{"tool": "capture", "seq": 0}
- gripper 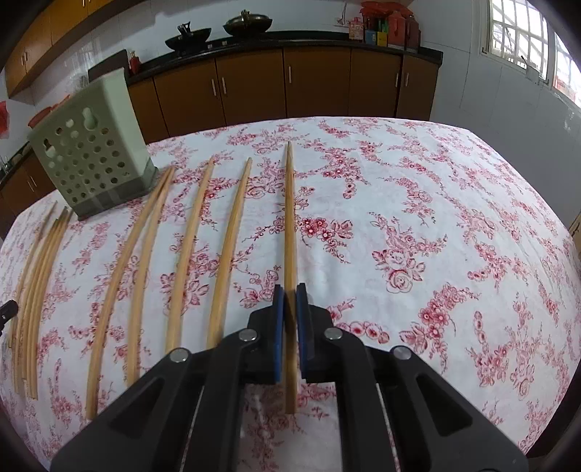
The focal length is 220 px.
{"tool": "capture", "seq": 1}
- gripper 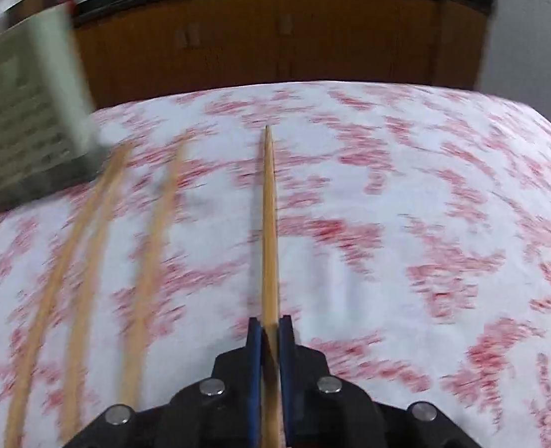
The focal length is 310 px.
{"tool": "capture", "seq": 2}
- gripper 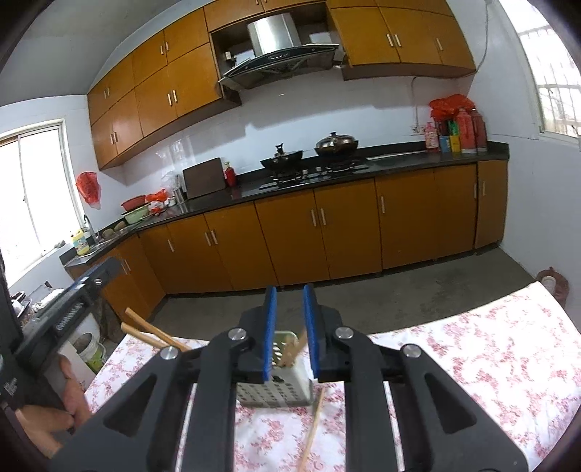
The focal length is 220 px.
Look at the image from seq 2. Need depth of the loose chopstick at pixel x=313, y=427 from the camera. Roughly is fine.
243 mm

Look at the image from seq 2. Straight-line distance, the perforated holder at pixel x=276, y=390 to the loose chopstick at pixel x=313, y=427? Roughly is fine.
89 mm

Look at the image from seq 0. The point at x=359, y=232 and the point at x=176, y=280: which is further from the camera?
The point at x=359, y=232

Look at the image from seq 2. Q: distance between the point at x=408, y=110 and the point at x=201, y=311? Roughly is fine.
2335 mm

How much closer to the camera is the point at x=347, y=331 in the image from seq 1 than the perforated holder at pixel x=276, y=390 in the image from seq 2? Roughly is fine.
137 mm

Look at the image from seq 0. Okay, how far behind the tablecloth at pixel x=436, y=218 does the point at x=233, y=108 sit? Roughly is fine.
946 mm

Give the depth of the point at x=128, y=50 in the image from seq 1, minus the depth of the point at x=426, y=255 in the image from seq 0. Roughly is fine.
880 mm

